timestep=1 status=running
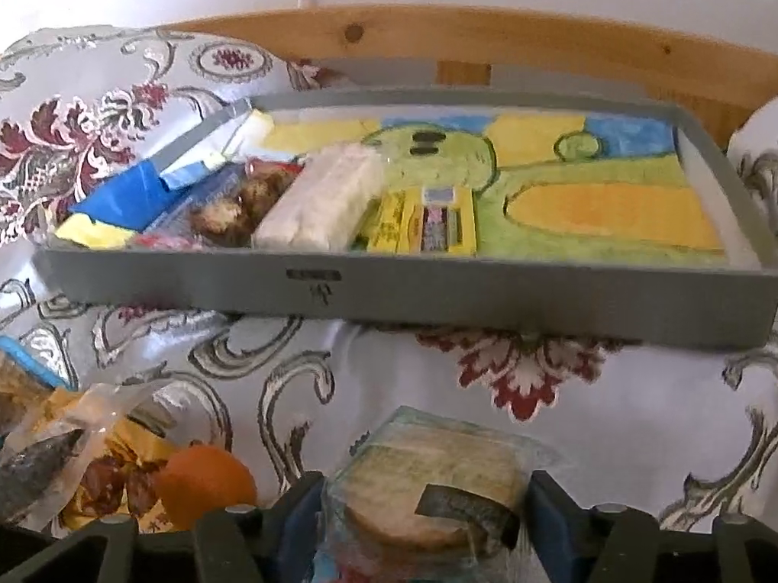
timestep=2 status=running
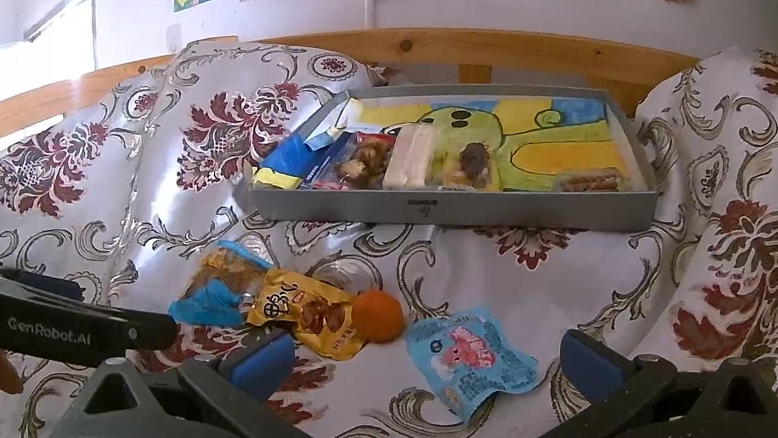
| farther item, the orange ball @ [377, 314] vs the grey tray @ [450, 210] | the grey tray |
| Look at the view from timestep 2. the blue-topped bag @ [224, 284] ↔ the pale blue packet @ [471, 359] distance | 199 mm |
